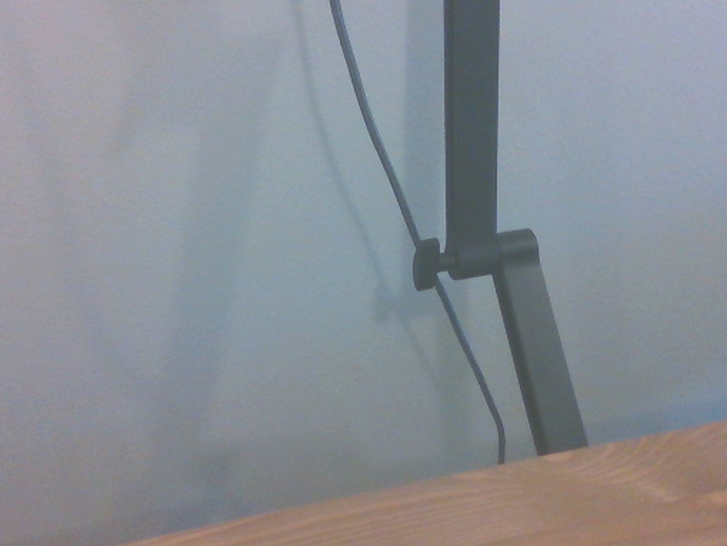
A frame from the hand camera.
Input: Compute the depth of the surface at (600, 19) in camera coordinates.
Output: about 64.4 cm
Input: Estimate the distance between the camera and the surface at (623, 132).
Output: about 69.9 cm
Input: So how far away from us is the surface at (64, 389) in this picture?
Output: about 68.8 cm
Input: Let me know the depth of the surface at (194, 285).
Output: about 66.9 cm
